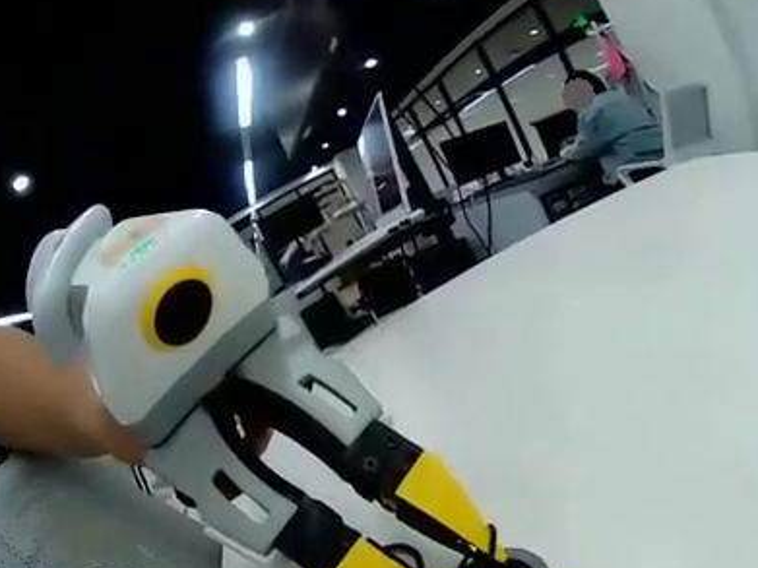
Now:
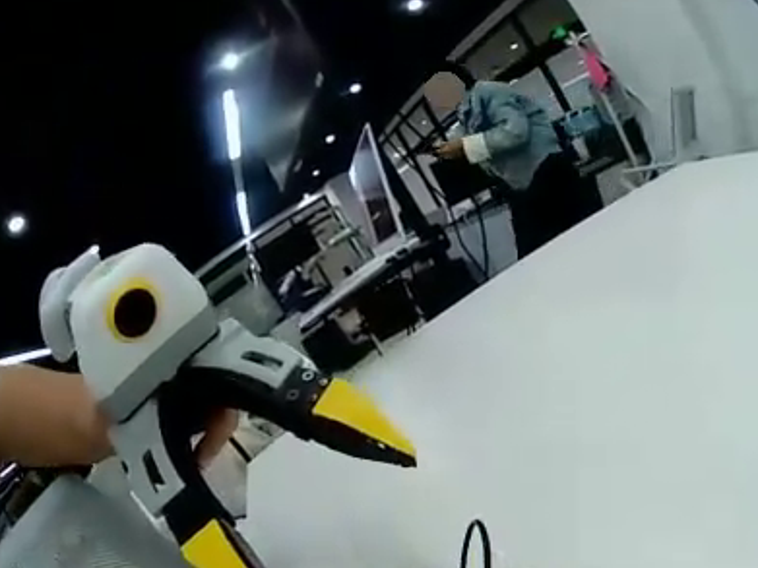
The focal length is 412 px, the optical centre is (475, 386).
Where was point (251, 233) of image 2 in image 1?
[256, 203]
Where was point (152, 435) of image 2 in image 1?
moved
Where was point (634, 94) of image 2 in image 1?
[652, 87]
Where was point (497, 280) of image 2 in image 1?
[499, 256]
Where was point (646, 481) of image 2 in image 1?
[643, 468]
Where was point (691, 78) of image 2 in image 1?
[708, 75]
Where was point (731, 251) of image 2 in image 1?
[741, 244]
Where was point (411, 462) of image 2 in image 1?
moved
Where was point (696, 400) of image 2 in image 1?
[699, 388]
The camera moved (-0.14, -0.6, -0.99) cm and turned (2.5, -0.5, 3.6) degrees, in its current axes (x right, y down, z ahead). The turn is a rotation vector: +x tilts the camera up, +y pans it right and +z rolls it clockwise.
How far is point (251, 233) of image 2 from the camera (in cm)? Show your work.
In image 1: (256, 203)
Lens distortion: too large to triangulate
Depth by eye ≈ 433.8 cm
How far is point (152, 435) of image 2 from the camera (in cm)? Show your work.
In image 1: it moved, so can't triangulate
Depth by eye ≈ 14.5 cm
